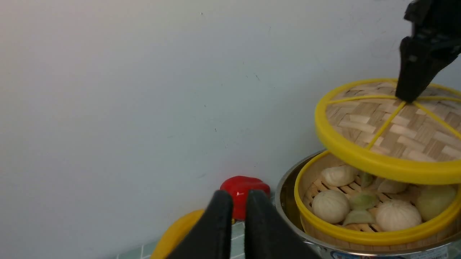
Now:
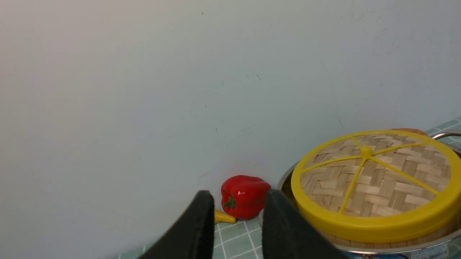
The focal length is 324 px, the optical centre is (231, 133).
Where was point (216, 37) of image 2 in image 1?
[216, 37]
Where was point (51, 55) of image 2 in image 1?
[50, 53]
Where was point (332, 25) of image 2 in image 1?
[333, 26]
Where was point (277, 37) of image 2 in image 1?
[277, 38]
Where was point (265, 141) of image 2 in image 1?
[264, 142]
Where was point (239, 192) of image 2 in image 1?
[238, 193]
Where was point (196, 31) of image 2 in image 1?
[196, 30]
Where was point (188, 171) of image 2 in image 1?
[186, 172]
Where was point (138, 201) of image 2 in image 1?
[136, 202]
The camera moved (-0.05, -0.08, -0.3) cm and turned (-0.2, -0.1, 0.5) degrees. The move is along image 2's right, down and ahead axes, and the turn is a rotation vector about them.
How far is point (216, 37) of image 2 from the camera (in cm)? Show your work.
Match in image 1: (216, 37)
Lens distortion: small
With the camera's turn undone = (216, 37) rotated by (0.2, 0.1, -0.5) degrees = (216, 36)
Parallax in y = 36 − 37 = -1 px, too small to triangulate
Depth by eye ≈ 53.1 cm
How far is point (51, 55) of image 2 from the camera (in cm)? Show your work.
Match in image 1: (50, 53)
Lens distortion: small
With the camera's turn undone = (50, 53) rotated by (0.2, 0.1, -0.5) degrees = (50, 53)
Parallax in y = 53 − 55 = -2 px, too small to triangulate
Depth by eye ≈ 49.5 cm
